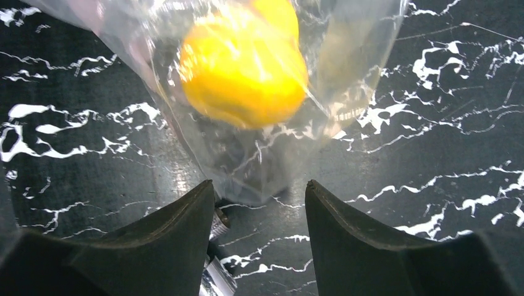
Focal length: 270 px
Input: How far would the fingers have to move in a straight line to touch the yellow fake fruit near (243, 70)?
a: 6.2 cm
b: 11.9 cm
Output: a
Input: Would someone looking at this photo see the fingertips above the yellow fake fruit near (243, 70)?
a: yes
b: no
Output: b
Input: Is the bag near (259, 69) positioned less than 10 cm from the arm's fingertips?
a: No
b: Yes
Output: b
